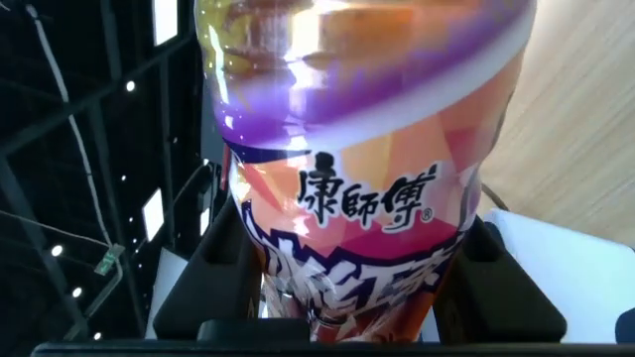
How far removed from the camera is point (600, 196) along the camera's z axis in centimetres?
20.3

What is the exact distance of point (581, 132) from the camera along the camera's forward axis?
0.230m

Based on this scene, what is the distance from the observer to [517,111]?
0.320m

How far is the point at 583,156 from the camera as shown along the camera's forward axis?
0.223 m

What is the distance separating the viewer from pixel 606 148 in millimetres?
206

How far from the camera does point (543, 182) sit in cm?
25.6

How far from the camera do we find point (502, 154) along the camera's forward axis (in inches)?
12.83

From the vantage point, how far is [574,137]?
235 millimetres

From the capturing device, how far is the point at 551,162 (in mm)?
253
